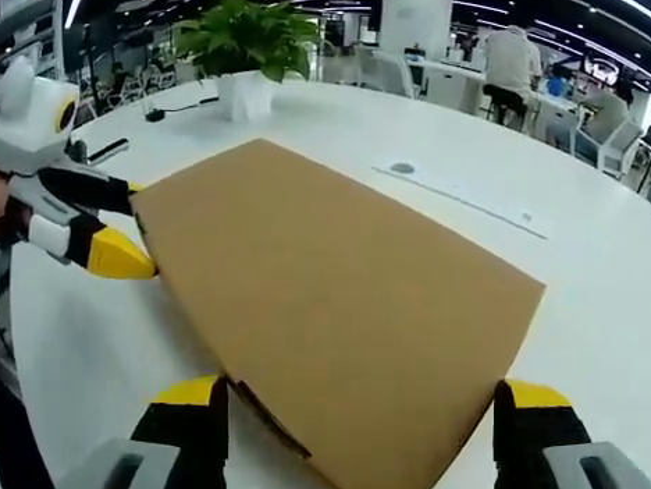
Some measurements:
How far does the point at [541, 134] lie from the point of view of this shot?
a. 95.9 cm
b. 446.3 cm
c. 206.9 cm
c
Check: the point at [418, 257] nearer than 20 cm to camera?
a. No
b. Yes
b
The point at [373, 427] vs the point at [271, 73]: is the first one nearer the camera?
a. No
b. Yes
b
Who is nearer to the camera, the point at [576, 216] or the point at [416, 77]?
a. the point at [416, 77]
b. the point at [576, 216]
b
Compute the depth of the point at [121, 396] in camera coordinates.
a. 33.6 cm
b. 24.0 cm
c. 17.1 cm
c
distance from the point at [121, 396] to the point at [271, 73]?
a. 65.0 cm
b. 302.3 cm
c. 140.2 cm
a
